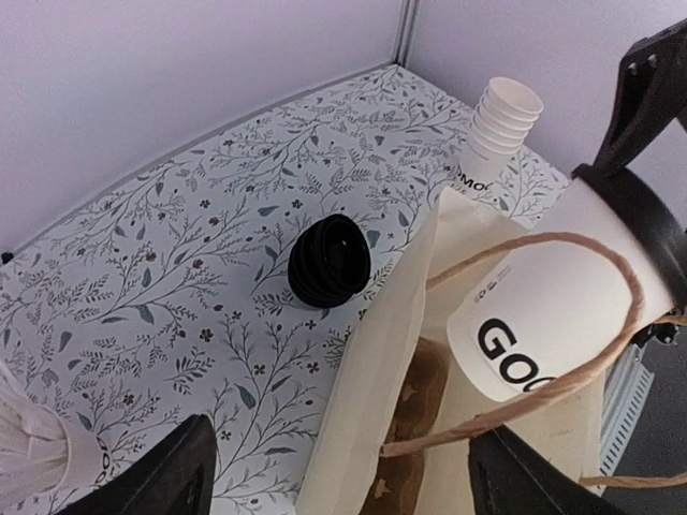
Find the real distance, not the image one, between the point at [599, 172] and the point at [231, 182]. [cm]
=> 52
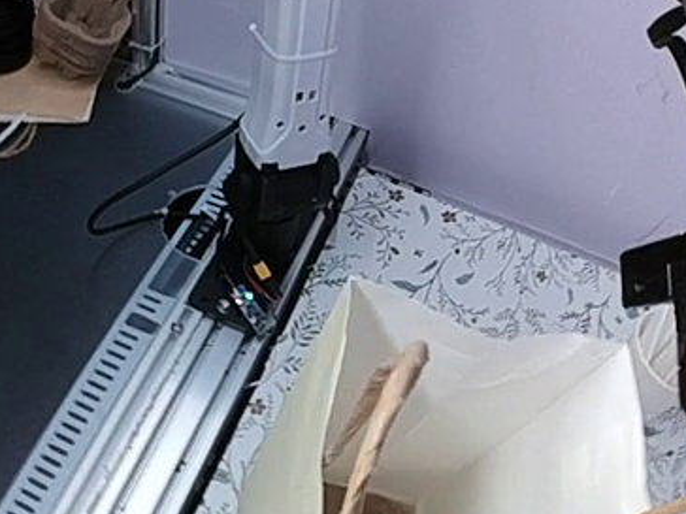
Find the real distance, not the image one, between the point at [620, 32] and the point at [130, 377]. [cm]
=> 56
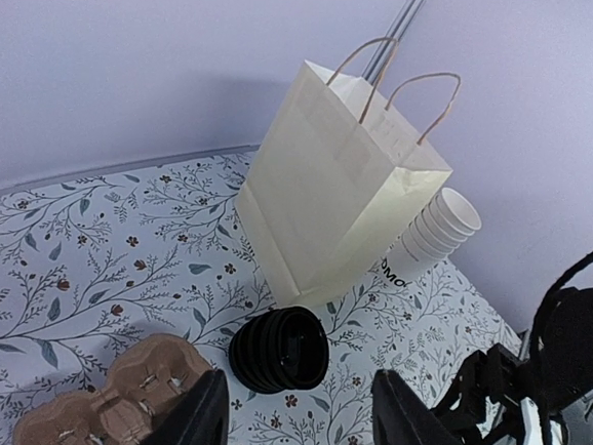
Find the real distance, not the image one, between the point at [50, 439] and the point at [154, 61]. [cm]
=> 49
